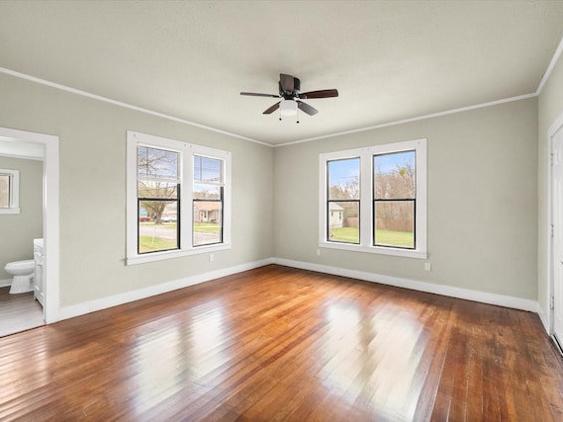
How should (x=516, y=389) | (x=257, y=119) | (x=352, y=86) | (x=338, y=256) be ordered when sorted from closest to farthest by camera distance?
(x=516, y=389) < (x=352, y=86) < (x=257, y=119) < (x=338, y=256)

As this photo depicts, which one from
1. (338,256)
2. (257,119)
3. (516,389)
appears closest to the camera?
(516,389)

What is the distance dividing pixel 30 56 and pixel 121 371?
310cm

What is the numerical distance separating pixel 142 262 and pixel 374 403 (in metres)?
3.57

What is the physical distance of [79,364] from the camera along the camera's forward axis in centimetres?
238

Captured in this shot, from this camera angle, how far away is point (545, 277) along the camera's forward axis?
339 cm

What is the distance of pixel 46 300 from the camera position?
125 inches

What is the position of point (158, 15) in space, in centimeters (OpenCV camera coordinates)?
(-95, -151, 211)

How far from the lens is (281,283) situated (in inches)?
199

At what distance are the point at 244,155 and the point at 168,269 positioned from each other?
2794mm

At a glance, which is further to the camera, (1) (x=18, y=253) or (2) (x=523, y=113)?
(1) (x=18, y=253)

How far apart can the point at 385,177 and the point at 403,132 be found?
81 centimetres

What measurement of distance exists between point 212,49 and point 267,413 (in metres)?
3.01

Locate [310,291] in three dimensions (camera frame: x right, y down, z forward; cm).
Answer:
(47, 132, 463)

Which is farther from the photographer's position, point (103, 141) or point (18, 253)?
point (18, 253)

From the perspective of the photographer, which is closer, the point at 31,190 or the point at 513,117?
the point at 513,117

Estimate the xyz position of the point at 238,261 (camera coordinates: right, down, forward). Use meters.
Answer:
(-0.91, 1.07, 5.88)

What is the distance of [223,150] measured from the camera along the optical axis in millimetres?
5447

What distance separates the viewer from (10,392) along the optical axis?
78.6 inches

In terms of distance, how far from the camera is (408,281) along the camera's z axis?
4826mm

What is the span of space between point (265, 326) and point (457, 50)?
3437mm

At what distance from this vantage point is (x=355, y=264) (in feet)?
17.9

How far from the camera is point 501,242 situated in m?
4.04
